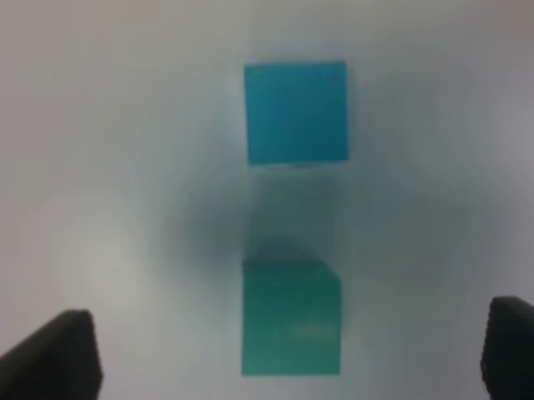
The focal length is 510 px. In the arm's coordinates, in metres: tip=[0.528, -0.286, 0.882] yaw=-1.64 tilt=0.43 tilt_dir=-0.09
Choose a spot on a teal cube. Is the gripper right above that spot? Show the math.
Teal cube: at (290, 316)
Where the gripper would land: (266, 285)
Error right in the image ≈ 0.009 m
Error up in the image ≈ -0.011 m
Image right, in the arm's axes = (cos(yaw), sin(yaw)) = (cos(-1.64), sin(-1.64)) = (-0.069, -0.998)
Image up, in the arm's axes = (-sin(yaw), cos(yaw)) = (0.998, -0.069)
Move = error right * image right + error up * image up = 0.009 * (-0.069, -0.998) + (-0.011) * (0.998, -0.069) = (-0.012, -0.008) m
Goal = tip + move = (0.528, -0.286) + (-0.012, -0.008) = (0.516, -0.294) m
Length of the move = sqrt((-0.012)^2 + (-0.008)^2) = 0.014 m
Lined up (within 0.02 m)? 0.014 < 0.02, so yes
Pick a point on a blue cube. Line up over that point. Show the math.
Blue cube: at (296, 112)
Where the gripper would land: (266, 285)
Error right in the image ≈ 0.011 m
Error up in the image ≈ 0.064 m
Image right, in the arm's axes = (cos(yaw), sin(yaw)) = (cos(-1.64), sin(-1.64)) = (-0.069, -0.998)
Image up, in the arm's axes = (-sin(yaw), cos(yaw)) = (0.998, -0.069)
Move = error right * image right + error up * image up = 0.011 * (-0.069, -0.998) + 0.064 * (0.998, -0.069) = (0.063, -0.015) m
Goal = tip + move = (0.528, -0.286) + (0.063, -0.015) = (0.591, -0.301) m
Length of the move = sqrt(0.063^2 + (-0.015)^2) = 0.065 m
Already lined up (within 0.02 m)? 0.065 >= 0.02, so no
